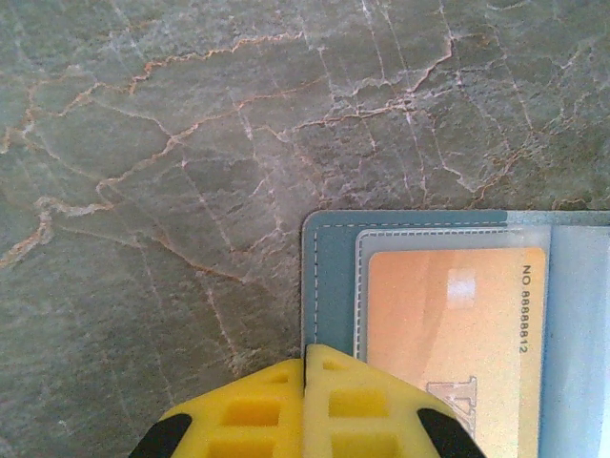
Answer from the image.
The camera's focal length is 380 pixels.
For a vector drawn from the wallet located at (334, 248) to the orange card located at (448, 334) in image coordinates, does its horizontal component point left or right?
Answer: right
If the picture were mirrored horizontally, on which side of the wallet located at (334, 248) would the orange card located at (448, 334) show up, right or left?
Answer: left
